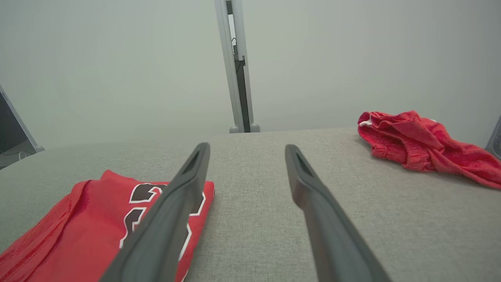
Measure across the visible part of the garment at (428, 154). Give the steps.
Real span ≈ 6.8 cm
Endpoints: (422, 171), (441, 124)
Span in pixels = √((441 − 422)² + (171 − 124)²) = 51 px
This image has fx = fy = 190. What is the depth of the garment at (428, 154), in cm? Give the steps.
Depth = focal length × real span / span in pixels = 190 × 6.8 / 51 = 25.3 cm
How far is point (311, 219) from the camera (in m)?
0.07
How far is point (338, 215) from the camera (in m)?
0.07
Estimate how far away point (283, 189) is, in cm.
25.2
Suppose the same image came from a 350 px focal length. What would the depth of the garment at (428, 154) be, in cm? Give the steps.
Depth = focal length × real span / span in pixels = 350 × 6.8 / 51 = 46.7 cm
